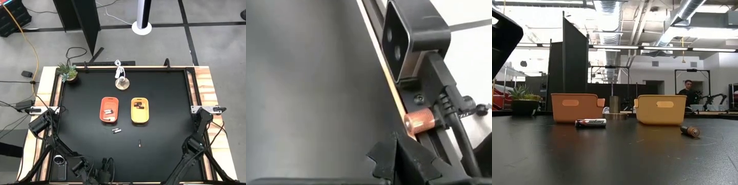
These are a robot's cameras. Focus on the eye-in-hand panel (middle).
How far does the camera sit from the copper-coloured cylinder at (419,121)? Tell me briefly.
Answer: The copper-coloured cylinder at (419,121) lies at roughly 13.1 centimeters from the camera.
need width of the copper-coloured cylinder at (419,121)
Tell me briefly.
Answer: From the image, the width of the copper-coloured cylinder at (419,121) is estimated at 1.4 centimeters.
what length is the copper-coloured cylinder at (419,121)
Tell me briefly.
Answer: Taking its longest dimension, the copper-coloured cylinder at (419,121) measures about 2.0 centimeters.
